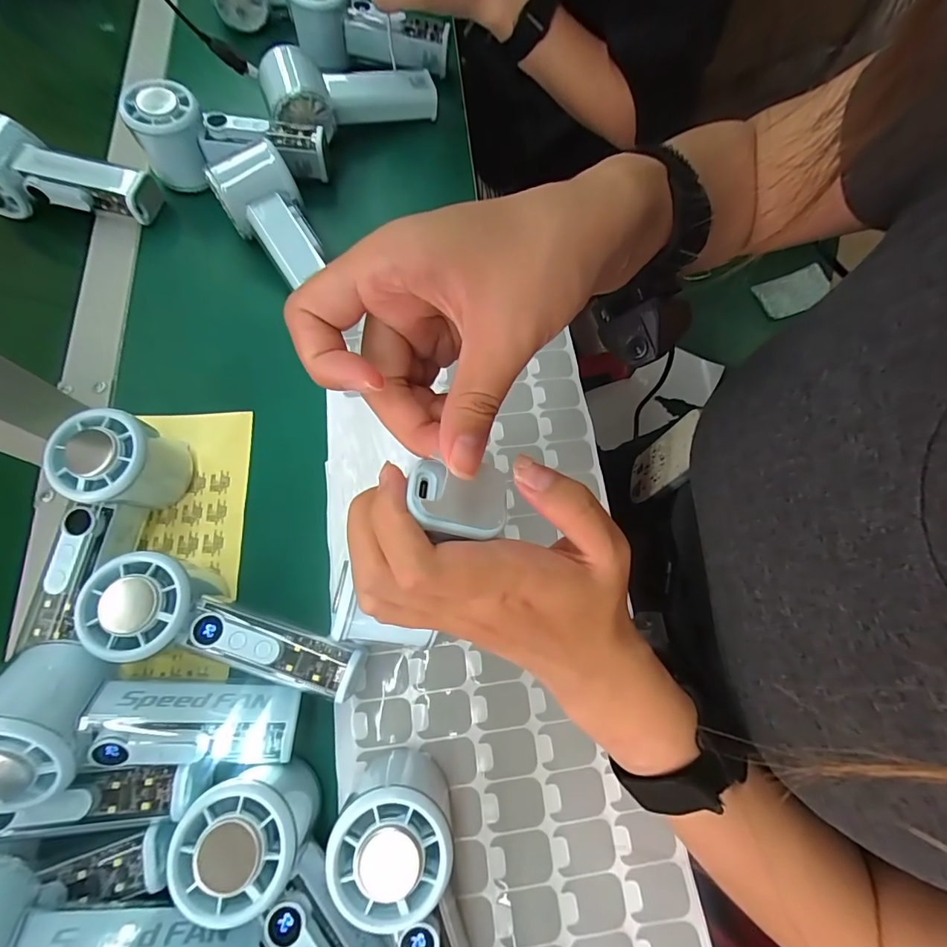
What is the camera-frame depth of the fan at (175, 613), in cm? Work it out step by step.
Opposite edges: (74, 606), (362, 655)
True size across the line of sight ~ 17.3 cm
Size in pixels = sqrt((362 - 74)**2 + (655 - 606)**2) = 292 px
Focal length ~ 450 px
Distance = focal length * true size / size in pixels = 450 * 17.3 / 292 = 26.7 cm
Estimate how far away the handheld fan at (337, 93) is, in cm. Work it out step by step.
Opposite edges: (257, 79), (437, 113)
True size across the line of sight ~ 16.9 cm
Size in pixels = sqrt((437 - 257)**2 + (113 - 79)**2) = 183 px
Distance = focal length * true size / size in pixels = 450 * 16.9 / 183 = 41.6 cm
